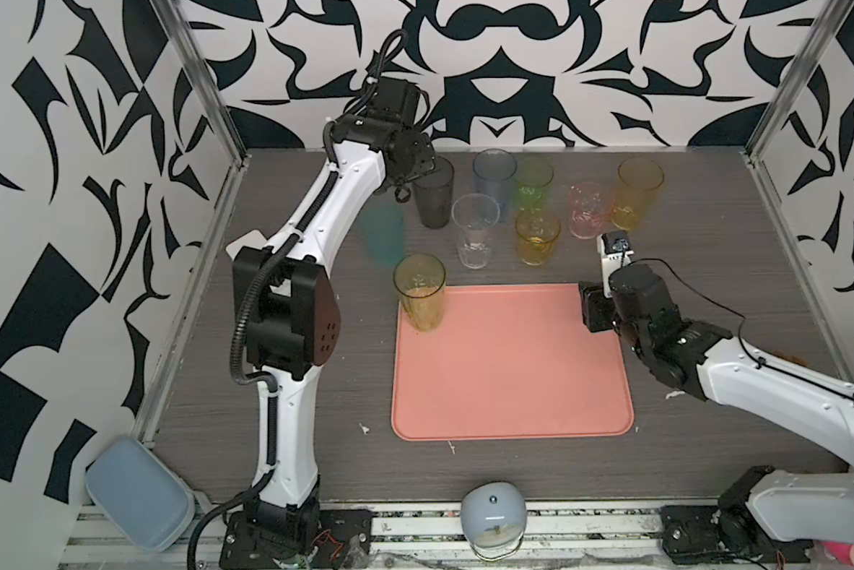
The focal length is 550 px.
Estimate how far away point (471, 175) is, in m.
1.019
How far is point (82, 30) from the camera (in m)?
0.794
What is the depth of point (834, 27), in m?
1.024
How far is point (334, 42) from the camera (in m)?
1.080
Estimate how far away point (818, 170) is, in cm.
106.9
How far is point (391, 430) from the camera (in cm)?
83.9
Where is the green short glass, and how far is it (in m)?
(533, 175), 1.077 m
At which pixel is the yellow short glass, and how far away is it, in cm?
(538, 230), 105.2 cm
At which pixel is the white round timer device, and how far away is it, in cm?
(494, 514), 69.8 cm
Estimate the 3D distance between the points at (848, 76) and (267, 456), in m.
1.116
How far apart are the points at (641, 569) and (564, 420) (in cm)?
21.2
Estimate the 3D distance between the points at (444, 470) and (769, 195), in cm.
92.4
